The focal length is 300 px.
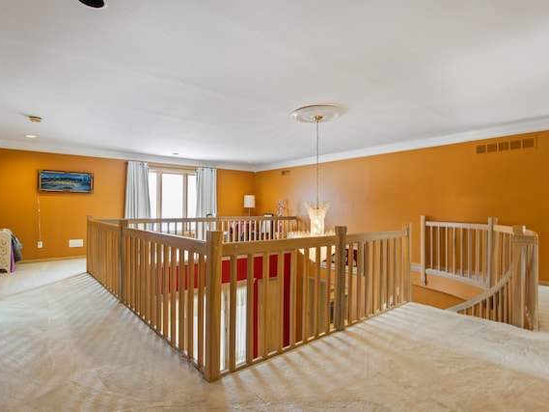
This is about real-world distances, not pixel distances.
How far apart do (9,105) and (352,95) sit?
393 centimetres

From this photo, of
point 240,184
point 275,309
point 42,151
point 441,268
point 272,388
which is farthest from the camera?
point 240,184

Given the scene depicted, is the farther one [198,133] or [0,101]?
[198,133]

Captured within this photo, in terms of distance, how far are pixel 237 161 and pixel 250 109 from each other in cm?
441

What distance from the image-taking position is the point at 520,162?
4.21 meters

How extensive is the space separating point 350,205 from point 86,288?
4.87 meters

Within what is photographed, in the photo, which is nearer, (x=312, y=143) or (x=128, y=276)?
(x=128, y=276)

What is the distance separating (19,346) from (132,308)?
0.88m

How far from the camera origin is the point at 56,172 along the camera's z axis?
5806 mm

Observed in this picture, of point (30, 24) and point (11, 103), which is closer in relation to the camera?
point (30, 24)

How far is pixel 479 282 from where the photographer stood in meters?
4.06

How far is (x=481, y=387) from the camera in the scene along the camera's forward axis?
1729 millimetres

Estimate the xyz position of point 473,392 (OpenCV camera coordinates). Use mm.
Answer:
(1097, 1027, 1680)

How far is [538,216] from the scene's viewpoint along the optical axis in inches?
159

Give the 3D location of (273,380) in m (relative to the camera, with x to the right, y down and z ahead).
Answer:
(-0.01, 1.01, 1.74)

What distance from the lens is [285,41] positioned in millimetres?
2112

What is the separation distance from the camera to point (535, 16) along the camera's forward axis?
1860 millimetres

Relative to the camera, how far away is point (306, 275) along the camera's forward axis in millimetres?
2232

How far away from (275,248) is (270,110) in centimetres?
216

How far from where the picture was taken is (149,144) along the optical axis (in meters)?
5.69

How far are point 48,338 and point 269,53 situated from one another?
278 centimetres

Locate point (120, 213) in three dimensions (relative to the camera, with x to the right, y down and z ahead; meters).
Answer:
(-3.40, 0.17, 6.60)

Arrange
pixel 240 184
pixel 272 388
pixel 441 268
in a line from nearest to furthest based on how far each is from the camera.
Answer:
pixel 272 388
pixel 441 268
pixel 240 184
